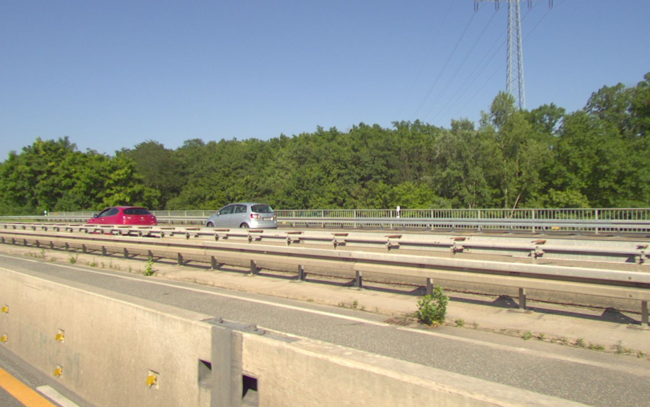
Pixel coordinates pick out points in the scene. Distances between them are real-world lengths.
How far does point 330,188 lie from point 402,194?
25.0 feet

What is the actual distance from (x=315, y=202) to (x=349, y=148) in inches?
389

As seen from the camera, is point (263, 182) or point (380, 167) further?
point (263, 182)

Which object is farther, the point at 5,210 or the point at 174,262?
the point at 5,210

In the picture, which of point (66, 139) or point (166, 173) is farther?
point (166, 173)

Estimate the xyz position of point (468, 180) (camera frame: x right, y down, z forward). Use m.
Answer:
(13.57, -2.12, 44.88)

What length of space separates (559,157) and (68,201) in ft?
188

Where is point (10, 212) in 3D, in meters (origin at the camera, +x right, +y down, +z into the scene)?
(-44.01, 1.23, 65.79)

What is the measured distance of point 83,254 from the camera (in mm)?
14783

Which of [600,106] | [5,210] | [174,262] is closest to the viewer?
[174,262]

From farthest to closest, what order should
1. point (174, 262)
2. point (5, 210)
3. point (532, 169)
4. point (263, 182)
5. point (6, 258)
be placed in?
point (5, 210) > point (263, 182) > point (532, 169) > point (6, 258) > point (174, 262)

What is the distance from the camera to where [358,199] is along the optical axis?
4847 cm

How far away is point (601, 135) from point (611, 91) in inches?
695

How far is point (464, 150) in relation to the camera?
43.7 meters

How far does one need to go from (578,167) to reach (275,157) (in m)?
31.6

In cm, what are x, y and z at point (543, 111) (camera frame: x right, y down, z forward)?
(2828, -1157, 6148)

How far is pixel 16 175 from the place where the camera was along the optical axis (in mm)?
63117

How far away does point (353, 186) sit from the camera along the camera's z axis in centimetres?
5052

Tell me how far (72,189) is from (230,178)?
20153 millimetres

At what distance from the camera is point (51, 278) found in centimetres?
1060

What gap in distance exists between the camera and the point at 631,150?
47.7 meters

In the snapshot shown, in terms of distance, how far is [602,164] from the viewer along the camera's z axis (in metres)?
46.8

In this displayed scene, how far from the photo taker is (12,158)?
212 feet
